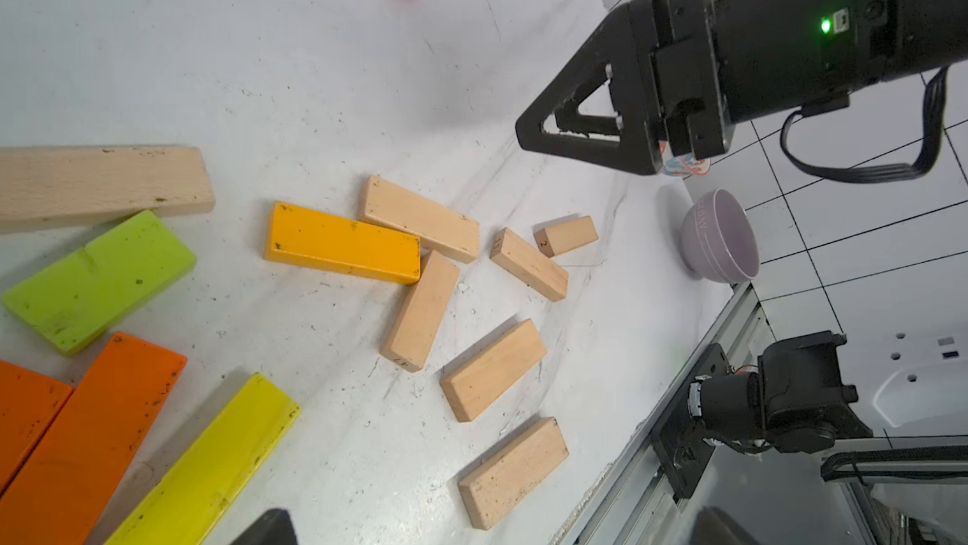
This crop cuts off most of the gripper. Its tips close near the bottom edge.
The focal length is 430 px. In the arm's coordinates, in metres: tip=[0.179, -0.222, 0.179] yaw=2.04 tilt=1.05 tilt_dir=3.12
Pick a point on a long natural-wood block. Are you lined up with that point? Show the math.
Long natural-wood block: pixel (72, 188)
Going straight down, the gripper lands at: (274, 501)
Offset right in the picture ≈ -0.106 m
Offset up in the picture ≈ 0.118 m
Picture right, in the arm's axes = (cos(yaw), sin(yaw)) = (cos(2.04), sin(2.04)) = (-0.452, 0.892)
Picture up, in the arm's axes = (-sin(yaw), cos(yaw)) = (-0.892, -0.452)
Move = offset right × picture right + offset up × picture up = -0.106 × (-0.452, 0.892) + 0.118 × (-0.892, -0.452) = (-0.057, -0.148) m
Goal = tip + move = (0.179, -0.222) + (-0.057, -0.148) = (0.122, -0.370) m
Length of the move = √((-0.057)² + (-0.148)²) = 0.159 m
Lined up (within 0.02 m)? 0.159 ≥ 0.02, so no
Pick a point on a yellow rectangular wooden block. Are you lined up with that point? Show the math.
Yellow rectangular wooden block: pixel (194, 490)
Going straight down, the gripper lands at: (274, 501)
Offset right in the picture ≈ -0.036 m
Offset up in the picture ≈ 0.006 m
Picture right, in the arm's axes = (cos(yaw), sin(yaw)) = (cos(2.04), sin(2.04)) = (-0.452, 0.892)
Picture up, in the arm's axes = (-sin(yaw), cos(yaw)) = (-0.892, -0.452)
Move = offset right × picture right + offset up × picture up = -0.036 × (-0.452, 0.892) + 0.006 × (-0.892, -0.452) = (0.011, -0.035) m
Goal = tip + move = (0.179, -0.222) + (0.011, -0.035) = (0.190, -0.257) m
Length of the move = √(0.011² + (-0.035)²) = 0.037 m
Lined up (within 0.02 m)? 0.037 ≥ 0.02, so no
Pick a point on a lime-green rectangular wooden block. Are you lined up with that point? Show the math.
Lime-green rectangular wooden block: pixel (99, 282)
Going straight down, the gripper lands at: (274, 501)
Offset right in the picture ≈ -0.089 m
Offset up in the picture ≈ 0.082 m
Picture right, in the arm's axes = (cos(yaw), sin(yaw)) = (cos(2.04), sin(2.04)) = (-0.452, 0.892)
Picture up, in the arm's axes = (-sin(yaw), cos(yaw)) = (-0.892, -0.452)
Move = offset right × picture right + offset up × picture up = -0.089 × (-0.452, 0.892) + 0.082 × (-0.892, -0.452) = (-0.033, -0.116) m
Goal = tip + move = (0.179, -0.222) + (-0.033, -0.116) = (0.146, -0.338) m
Length of the move = √((-0.033)² + (-0.116)²) = 0.121 m
Lined up (within 0.02 m)? 0.121 ≥ 0.02, so no
